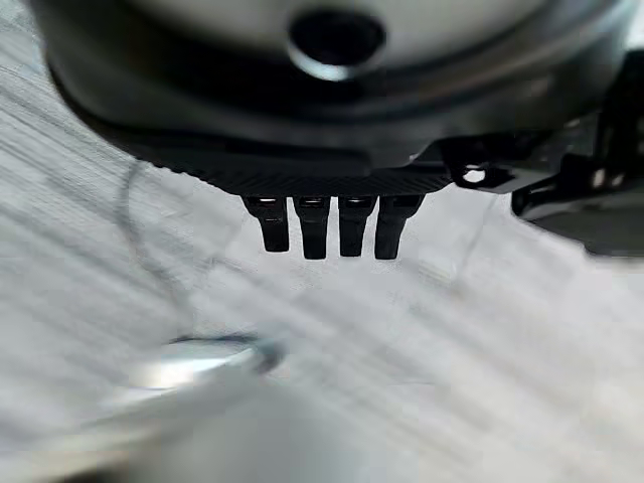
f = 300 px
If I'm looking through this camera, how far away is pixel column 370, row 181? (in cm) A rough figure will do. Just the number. 8
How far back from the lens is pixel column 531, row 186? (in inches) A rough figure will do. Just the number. 3
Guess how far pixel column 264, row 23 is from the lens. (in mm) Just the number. 42
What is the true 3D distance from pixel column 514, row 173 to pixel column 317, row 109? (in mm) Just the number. 43
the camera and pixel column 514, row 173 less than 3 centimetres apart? no
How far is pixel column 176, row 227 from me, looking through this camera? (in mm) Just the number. 605
